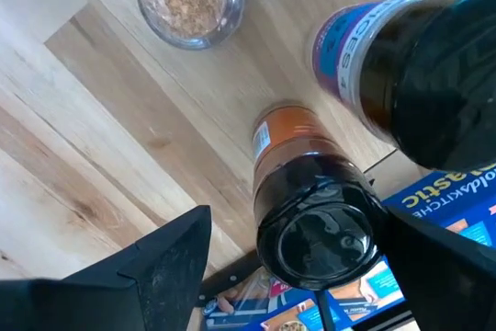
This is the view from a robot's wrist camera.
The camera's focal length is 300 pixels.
If a cursor that belongs on the black lid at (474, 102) sat on the seasoning jar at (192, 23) instead, which way would it be off, left or right?
a. left b. right
Answer: a
Pushing the seasoning jar in a straight line until it touches the black lid: which way does the seasoning jar travel in the camera's view, left or right?
a. left b. right
Answer: b
Taking the top-left corner as the origin, which would have the maximum y pixel coordinate, the seasoning jar or the black lid?
a. the seasoning jar b. the black lid
Answer: b
